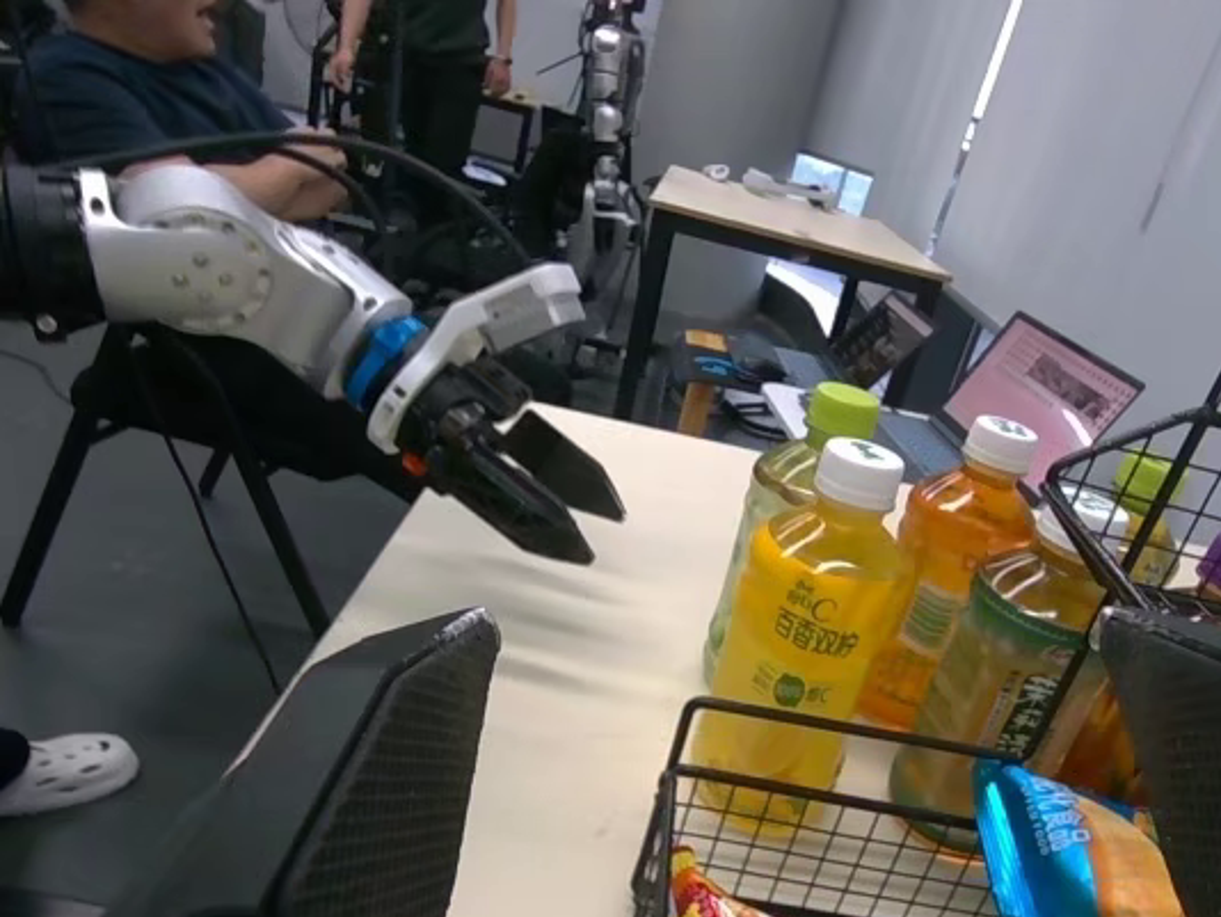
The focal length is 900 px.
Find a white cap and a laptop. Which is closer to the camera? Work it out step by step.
White cap: at (860, 474), depth: about 32.3 cm
Laptop: at (1030, 376), depth: about 135.7 cm
Depths: 32.3 < 135.7
Closer to the camera: white cap
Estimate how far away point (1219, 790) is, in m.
0.080
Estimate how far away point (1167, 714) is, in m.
0.090
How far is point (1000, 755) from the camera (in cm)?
30.5
